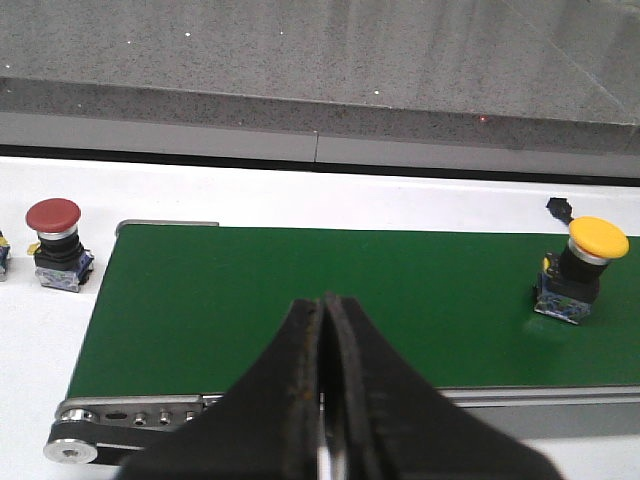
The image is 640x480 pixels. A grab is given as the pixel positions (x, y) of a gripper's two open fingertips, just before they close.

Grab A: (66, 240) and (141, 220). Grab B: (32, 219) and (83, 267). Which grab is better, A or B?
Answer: B

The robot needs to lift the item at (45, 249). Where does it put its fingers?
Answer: [[19, 249], [100, 228]]

